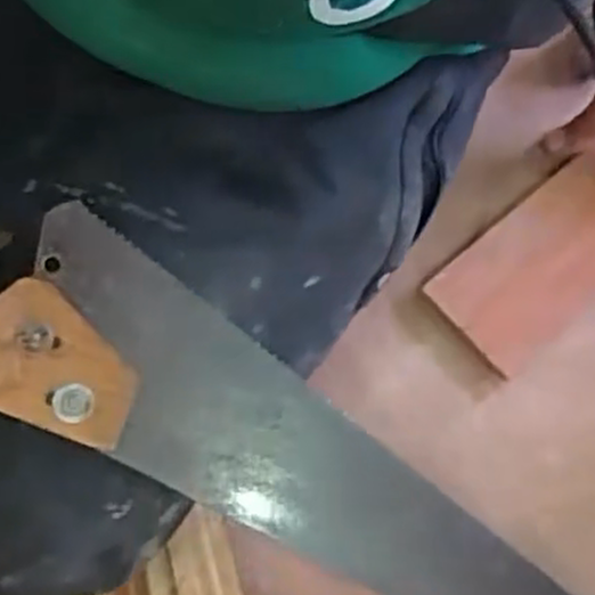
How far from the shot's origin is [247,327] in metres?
0.448

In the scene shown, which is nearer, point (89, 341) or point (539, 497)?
point (89, 341)

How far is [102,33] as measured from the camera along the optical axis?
44.4 cm

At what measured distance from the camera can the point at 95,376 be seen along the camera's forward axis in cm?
41.7

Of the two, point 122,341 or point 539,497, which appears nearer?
point 122,341

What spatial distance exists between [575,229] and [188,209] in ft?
0.959

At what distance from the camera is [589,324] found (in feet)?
1.936

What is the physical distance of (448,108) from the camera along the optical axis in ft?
1.595

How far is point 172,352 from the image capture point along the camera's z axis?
432 millimetres

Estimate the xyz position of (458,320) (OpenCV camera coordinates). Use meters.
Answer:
(0.107, 0.015, 0.583)

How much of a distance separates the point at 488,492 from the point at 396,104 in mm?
254

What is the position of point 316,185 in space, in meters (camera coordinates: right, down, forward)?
(0.010, -0.060, 0.456)

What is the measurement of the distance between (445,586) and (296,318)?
0.164m

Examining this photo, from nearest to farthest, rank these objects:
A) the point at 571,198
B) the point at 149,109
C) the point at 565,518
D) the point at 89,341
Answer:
the point at 89,341 → the point at 149,109 → the point at 565,518 → the point at 571,198

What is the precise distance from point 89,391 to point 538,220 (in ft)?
1.136

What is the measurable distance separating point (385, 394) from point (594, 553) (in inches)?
6.28

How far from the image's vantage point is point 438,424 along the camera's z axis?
1.868ft

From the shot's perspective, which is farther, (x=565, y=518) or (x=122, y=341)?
(x=565, y=518)

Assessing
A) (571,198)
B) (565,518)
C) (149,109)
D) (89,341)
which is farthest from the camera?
(571,198)

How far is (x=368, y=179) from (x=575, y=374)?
21.8cm

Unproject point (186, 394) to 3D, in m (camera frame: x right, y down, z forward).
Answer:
(-0.056, 0.049, 0.432)

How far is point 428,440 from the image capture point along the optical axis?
0.566m

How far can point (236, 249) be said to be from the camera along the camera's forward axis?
450mm
